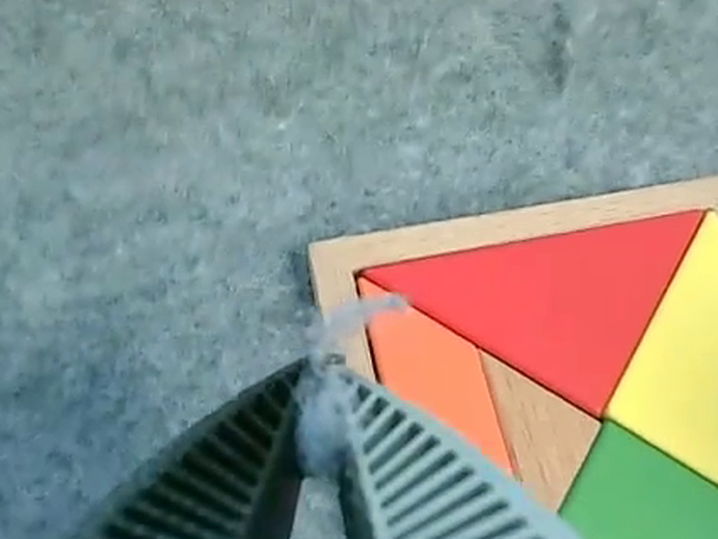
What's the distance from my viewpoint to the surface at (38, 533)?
about 0.178 m

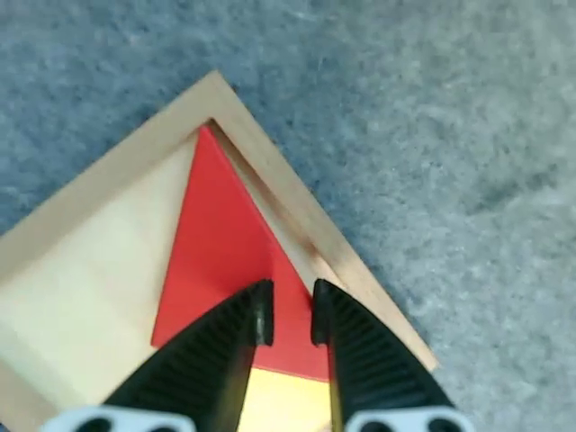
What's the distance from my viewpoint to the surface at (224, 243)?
about 0.123 m

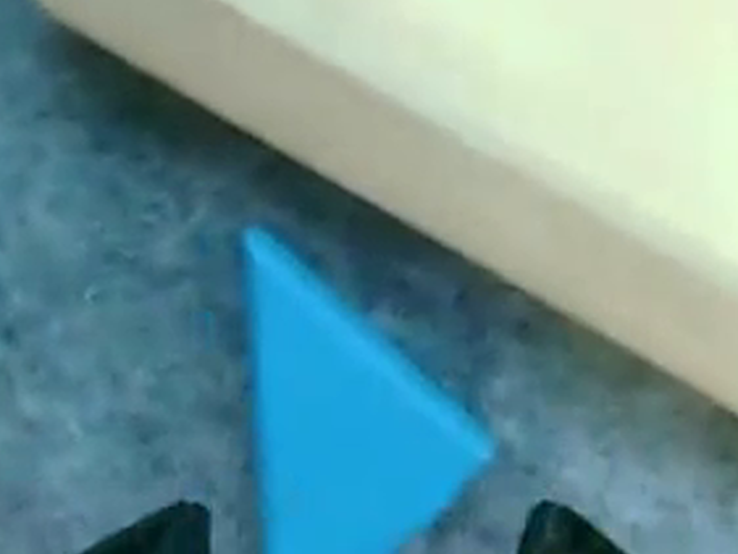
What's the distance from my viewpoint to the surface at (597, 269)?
about 0.116 m

